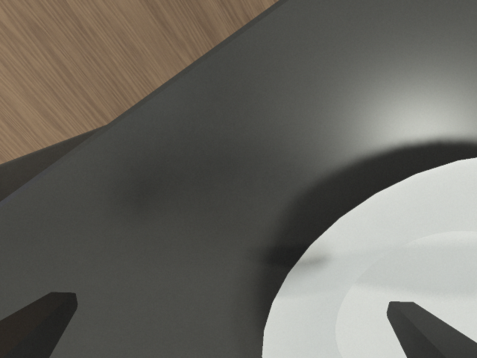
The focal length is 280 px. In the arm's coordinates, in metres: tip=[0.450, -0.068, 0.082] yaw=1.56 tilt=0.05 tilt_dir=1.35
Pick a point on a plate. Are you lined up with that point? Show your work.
Plate: at (381, 267)
Where the gripper would land: (230, 246)
Error right in the image ≈ 0.070 m
Error up in the image ≈ -0.008 m
Image right, in the arm's axes = (cos(yaw), sin(yaw)) = (cos(1.56), sin(1.56)) = (0.011, 1.000)
Image up, in the arm's axes = (-sin(yaw), cos(yaw)) = (-1.000, 0.011)
Move = error right × image right + error up × image up = 0.070 × (0.011, 1.000) + (-0.008) × (-1.000, 0.011) = (0.009, 0.070) m
New position = tip + move = (0.450, -0.068) + (0.009, 0.070) = (0.459, 0.002) m
Distance to move = √(0.009² + 0.070²) = 0.071 m
Lined up (within 0.02 m)? 0.071 ≥ 0.02, so no
